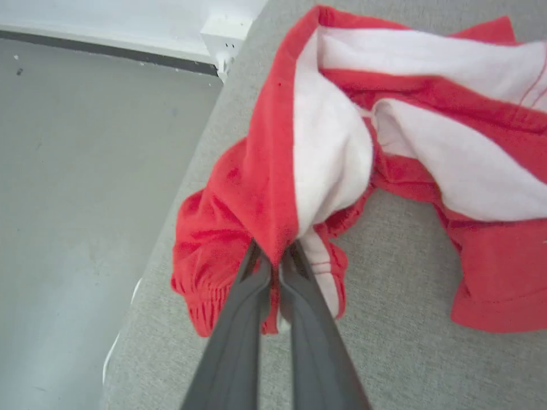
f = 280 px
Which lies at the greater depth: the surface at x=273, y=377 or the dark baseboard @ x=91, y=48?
dark baseboard @ x=91, y=48
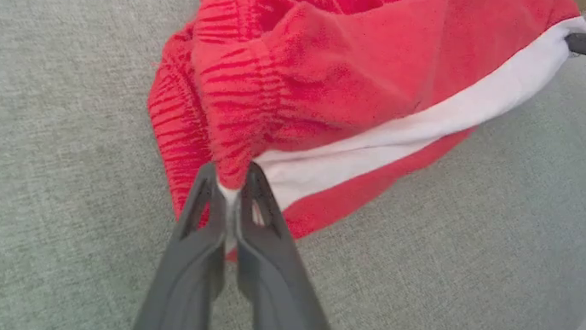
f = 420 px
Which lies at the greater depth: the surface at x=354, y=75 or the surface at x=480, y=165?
surface at x=480, y=165
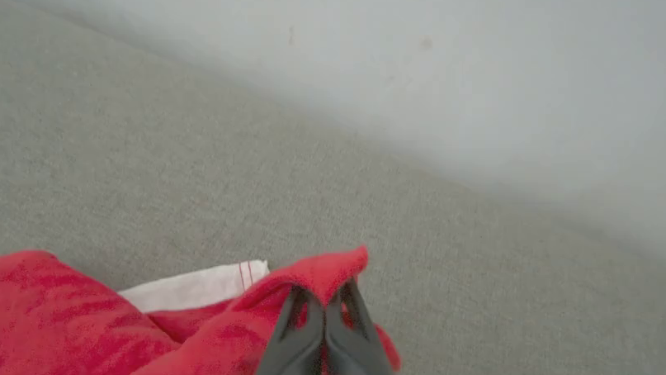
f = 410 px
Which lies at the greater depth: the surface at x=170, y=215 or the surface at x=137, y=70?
surface at x=137, y=70
